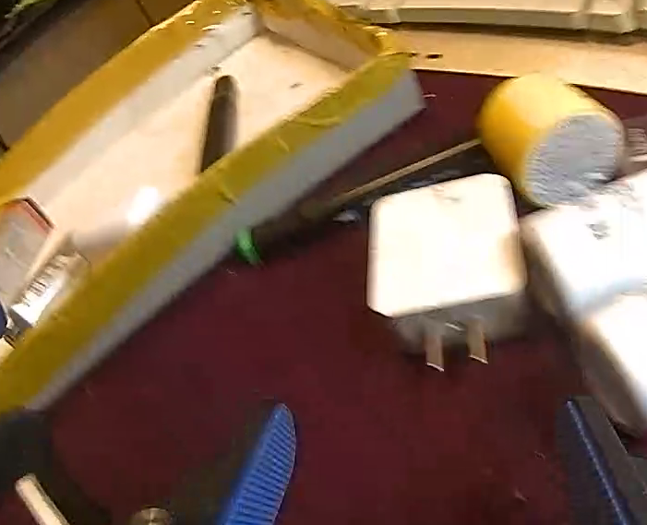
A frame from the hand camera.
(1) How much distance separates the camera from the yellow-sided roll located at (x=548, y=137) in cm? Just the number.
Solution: 16.4
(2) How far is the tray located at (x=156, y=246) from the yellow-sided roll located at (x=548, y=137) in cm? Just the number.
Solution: 15.0
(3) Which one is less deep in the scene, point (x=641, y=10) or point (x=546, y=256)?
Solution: point (x=546, y=256)
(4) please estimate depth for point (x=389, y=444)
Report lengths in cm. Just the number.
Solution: 15.8
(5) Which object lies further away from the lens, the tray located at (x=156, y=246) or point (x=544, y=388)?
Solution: tray located at (x=156, y=246)
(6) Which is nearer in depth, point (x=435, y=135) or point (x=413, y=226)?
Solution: point (x=413, y=226)
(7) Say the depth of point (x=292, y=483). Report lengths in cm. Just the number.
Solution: 16.4
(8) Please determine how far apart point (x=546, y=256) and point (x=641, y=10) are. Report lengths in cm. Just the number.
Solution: 15.1
